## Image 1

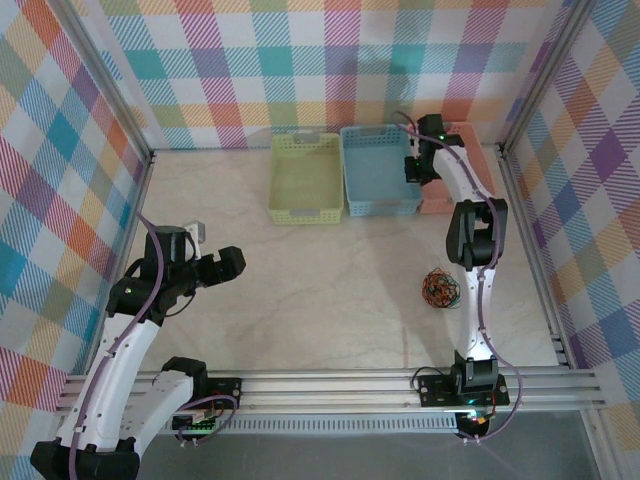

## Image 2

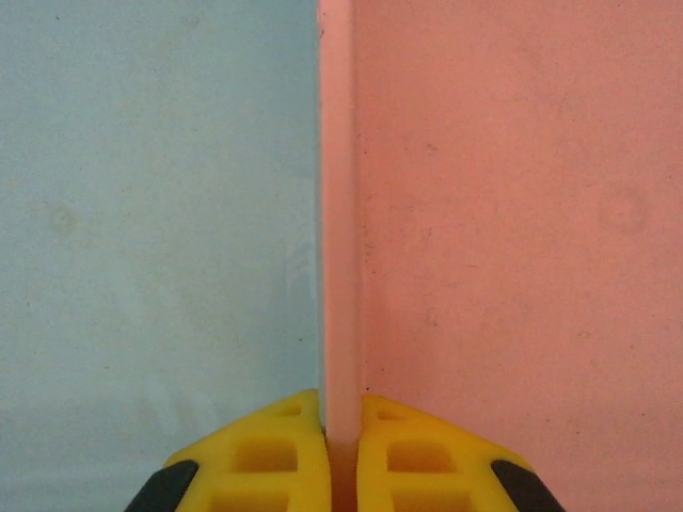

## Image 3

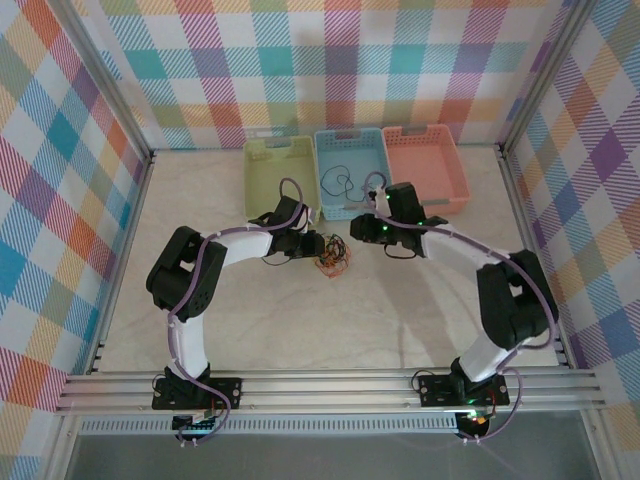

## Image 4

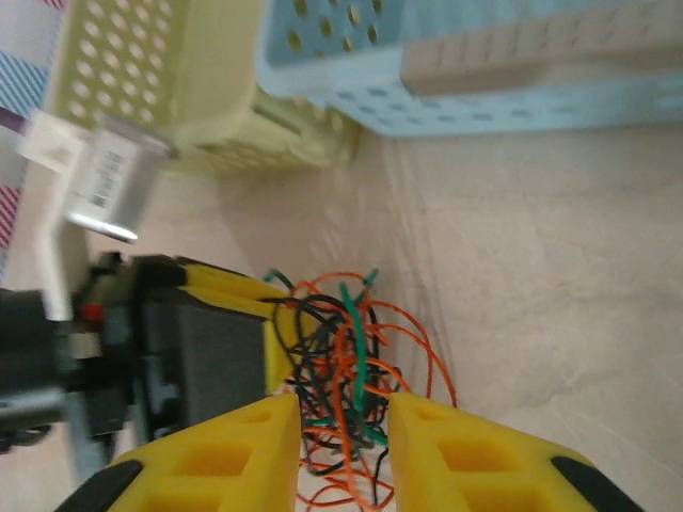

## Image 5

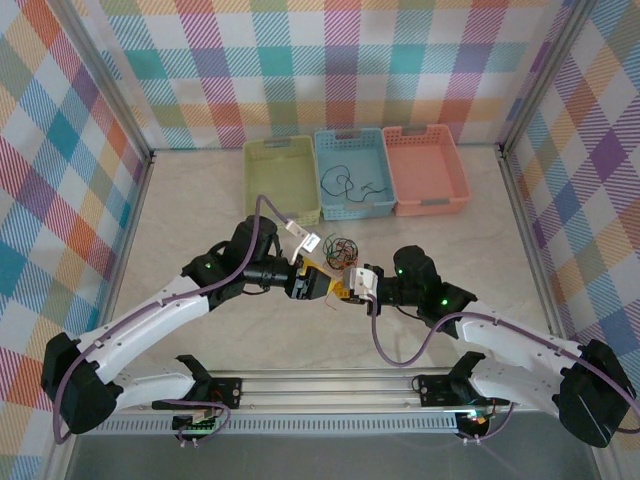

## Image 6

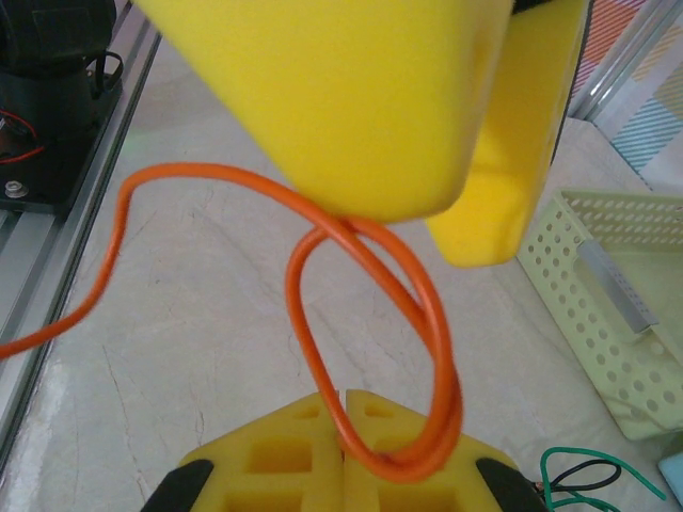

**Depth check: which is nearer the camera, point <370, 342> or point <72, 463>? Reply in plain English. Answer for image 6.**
Point <72, 463>, I think.

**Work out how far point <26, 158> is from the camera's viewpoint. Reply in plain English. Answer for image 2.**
Estimated at 149 mm.

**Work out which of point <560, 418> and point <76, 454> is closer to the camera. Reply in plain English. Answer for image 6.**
Point <76, 454> is nearer the lens.

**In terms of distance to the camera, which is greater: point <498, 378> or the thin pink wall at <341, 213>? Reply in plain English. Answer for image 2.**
I think point <498, 378>.

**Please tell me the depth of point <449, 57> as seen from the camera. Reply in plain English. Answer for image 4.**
108 mm.

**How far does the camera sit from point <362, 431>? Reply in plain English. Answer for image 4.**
I'd say 163 mm.

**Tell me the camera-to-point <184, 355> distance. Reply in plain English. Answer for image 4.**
It's 161 mm away.

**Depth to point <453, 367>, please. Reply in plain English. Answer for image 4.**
That's 182 mm.

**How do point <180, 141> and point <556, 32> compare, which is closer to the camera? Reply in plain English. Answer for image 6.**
Looks like point <556, 32>.

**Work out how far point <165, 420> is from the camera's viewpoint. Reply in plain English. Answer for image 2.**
Looks like 148 mm.

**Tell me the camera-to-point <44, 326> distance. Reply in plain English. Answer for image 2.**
150 mm from the camera.

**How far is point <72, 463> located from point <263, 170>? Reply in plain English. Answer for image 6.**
Just about 282 mm.

